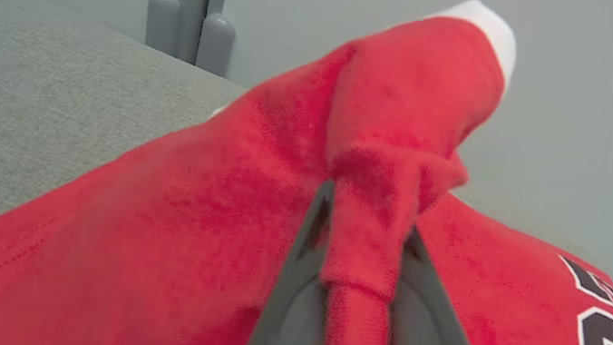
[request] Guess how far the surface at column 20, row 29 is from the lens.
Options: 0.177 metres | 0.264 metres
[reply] 0.264 metres
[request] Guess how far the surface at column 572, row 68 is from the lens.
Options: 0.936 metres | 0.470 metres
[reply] 0.470 metres
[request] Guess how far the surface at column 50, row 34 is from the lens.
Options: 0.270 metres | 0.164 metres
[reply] 0.270 metres
